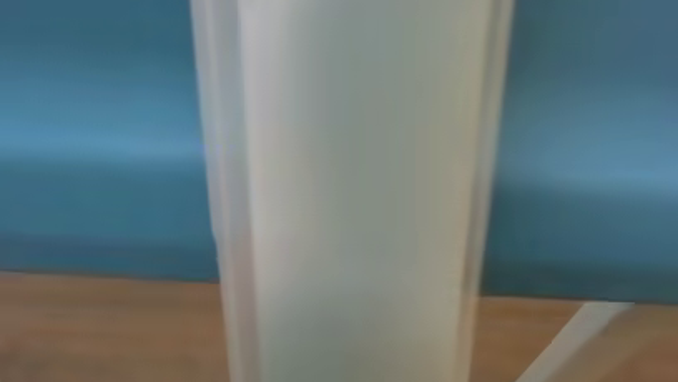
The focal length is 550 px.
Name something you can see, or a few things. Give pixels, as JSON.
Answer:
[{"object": "pipette", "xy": [351, 196]}]

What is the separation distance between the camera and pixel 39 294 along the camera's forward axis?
35.1 cm

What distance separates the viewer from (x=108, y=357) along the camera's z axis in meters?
0.32

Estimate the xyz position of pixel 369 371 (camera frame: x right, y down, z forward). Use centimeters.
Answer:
(0.3, 1.9, 5.5)

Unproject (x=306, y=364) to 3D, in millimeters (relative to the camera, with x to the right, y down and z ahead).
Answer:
(-3, 18, 55)

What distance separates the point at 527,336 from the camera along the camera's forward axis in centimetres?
34.3

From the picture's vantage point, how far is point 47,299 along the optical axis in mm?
348

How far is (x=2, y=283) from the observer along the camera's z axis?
14.08 inches

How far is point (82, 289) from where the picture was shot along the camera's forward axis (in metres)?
0.36

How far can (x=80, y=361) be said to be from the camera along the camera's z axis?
1.024 ft

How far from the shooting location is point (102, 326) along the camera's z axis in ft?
1.09
